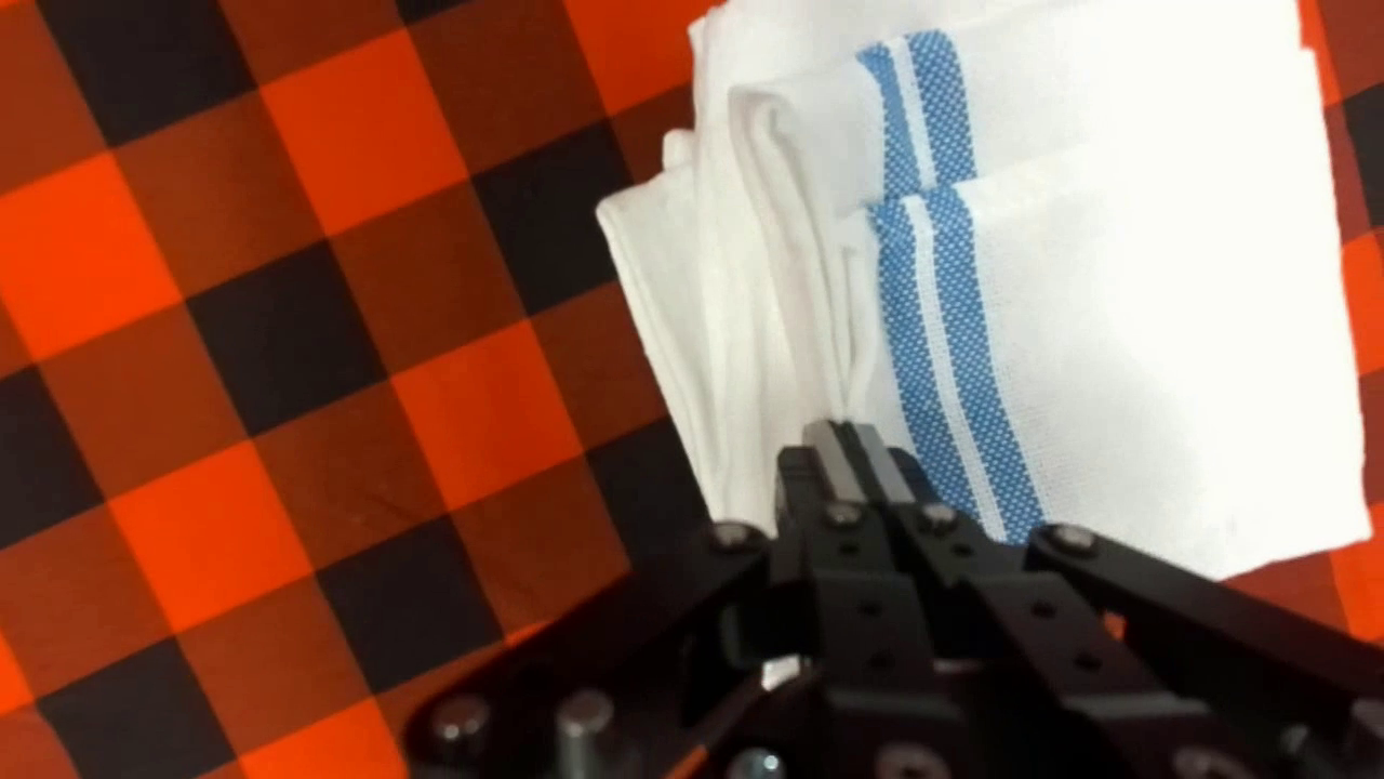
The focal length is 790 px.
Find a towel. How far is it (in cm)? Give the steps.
Position in the image: (1112, 312)
Edge pixels: (897, 391), (1343, 298)
Apparent span = √((1343 - 897)² + (391 - 298)²) = 456 px
Actual span ≈ 11.9 cm
Distance = focal length × actual span / apparent span = 790 × 11.9 / 456 = 20.6 cm
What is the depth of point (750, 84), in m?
0.19
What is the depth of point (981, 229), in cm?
19.6
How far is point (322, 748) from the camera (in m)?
0.23
